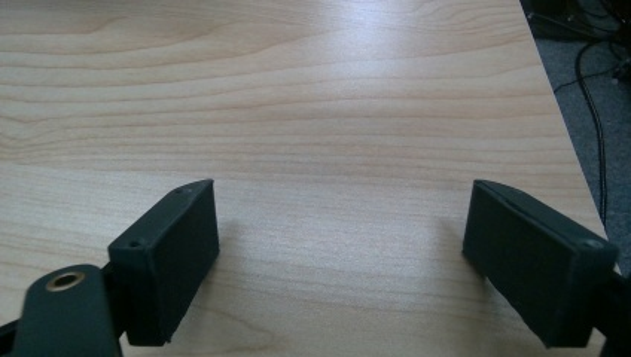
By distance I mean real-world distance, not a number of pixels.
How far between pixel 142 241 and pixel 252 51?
111 millimetres

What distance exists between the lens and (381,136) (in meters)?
0.124

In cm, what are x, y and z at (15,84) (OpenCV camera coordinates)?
(-12.7, -4.1, 13.7)

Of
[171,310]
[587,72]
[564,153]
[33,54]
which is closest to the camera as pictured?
[171,310]

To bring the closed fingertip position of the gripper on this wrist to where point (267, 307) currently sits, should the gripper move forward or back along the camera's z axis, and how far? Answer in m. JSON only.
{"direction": "back", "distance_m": 0.018}

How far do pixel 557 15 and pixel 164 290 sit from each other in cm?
153.3

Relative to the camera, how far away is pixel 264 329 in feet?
0.299

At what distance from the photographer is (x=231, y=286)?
97 mm

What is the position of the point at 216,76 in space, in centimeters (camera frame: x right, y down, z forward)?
(-4.2, -4.4, 13.9)

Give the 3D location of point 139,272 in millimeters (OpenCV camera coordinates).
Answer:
(-33, 18, 60)

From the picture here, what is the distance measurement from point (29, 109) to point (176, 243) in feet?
0.376

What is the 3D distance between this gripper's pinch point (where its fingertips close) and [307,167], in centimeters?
1.8

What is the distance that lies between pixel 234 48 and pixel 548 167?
0.138m

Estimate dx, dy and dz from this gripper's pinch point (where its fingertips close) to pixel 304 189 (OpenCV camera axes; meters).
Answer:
(-0.012, -0.005, 0.001)

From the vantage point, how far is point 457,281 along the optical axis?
0.098m

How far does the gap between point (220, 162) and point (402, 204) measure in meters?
0.066

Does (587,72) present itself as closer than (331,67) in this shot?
No

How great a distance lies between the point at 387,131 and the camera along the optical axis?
0.411 feet

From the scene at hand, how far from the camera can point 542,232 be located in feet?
0.213

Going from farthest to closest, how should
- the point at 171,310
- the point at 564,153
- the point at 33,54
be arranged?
the point at 33,54 → the point at 564,153 → the point at 171,310

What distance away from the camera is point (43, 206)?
0.109 meters

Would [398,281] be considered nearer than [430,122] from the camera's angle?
Yes

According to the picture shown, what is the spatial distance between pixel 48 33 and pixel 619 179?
1156 mm

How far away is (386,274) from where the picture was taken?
0.324 feet

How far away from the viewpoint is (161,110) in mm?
130

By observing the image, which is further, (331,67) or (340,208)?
(331,67)

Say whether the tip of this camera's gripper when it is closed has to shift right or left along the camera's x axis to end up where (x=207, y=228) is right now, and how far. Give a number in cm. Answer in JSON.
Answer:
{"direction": "left", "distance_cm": 3.6}
